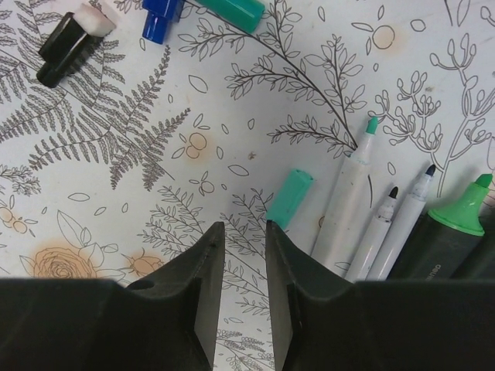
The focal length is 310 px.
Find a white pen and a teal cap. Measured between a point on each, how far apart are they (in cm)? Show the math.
White pen: pixel (380, 223), depth ≈ 15.2 cm
Teal cap: pixel (291, 195), depth ≈ 14.6 cm
Difference in the image plane ≈ 4.8 cm
Depth difference = 15.2 − 14.6 = 0.6 cm
Total distance = √(difference in the image plane² + depth difference²) = √(4.8² + 0.6²) = 4.8 cm
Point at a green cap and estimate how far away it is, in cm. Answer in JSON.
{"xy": [459, 216], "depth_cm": 13.9}
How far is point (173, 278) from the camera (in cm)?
7.9
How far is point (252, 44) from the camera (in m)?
0.131
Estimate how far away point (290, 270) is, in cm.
8.6
